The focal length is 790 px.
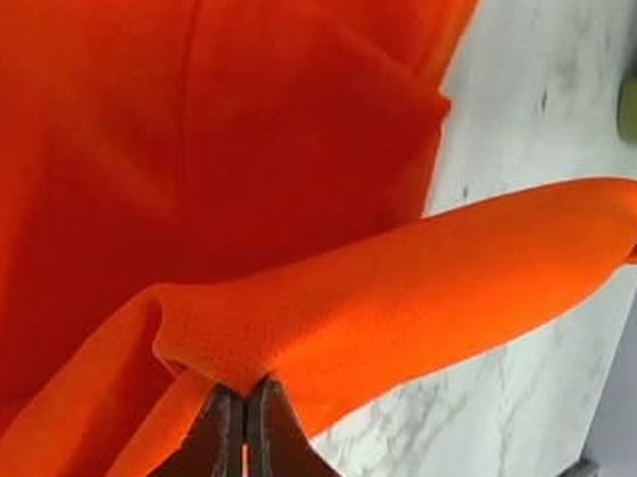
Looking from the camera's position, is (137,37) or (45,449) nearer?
(45,449)

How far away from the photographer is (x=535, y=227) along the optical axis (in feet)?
0.750

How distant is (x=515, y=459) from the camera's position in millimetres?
644

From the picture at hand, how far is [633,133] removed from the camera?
555 millimetres

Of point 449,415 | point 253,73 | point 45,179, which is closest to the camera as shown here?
point 45,179

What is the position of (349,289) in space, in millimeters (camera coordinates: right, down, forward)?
(6, 11, 168)

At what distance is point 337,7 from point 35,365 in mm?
166

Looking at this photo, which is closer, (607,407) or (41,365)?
(41,365)

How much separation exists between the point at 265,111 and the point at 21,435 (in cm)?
13.9

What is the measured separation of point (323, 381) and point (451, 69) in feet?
0.829

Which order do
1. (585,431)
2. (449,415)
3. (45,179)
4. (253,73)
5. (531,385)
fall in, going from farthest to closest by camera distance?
(585,431) → (531,385) → (449,415) → (253,73) → (45,179)

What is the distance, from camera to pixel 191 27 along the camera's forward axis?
0.249 metres

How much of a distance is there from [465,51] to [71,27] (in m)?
0.219

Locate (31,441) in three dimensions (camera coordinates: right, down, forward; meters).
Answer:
(-0.079, 0.056, 0.206)

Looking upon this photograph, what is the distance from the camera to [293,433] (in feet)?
0.363

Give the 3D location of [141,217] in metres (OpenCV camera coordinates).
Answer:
(-0.059, -0.007, 0.256)

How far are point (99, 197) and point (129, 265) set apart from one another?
2.7cm

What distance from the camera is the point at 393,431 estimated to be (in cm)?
46.3

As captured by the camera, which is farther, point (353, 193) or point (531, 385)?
point (531, 385)

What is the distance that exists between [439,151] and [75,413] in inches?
9.86

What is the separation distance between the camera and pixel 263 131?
28.5cm

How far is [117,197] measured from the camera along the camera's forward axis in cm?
24.6

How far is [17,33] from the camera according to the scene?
20.5 centimetres
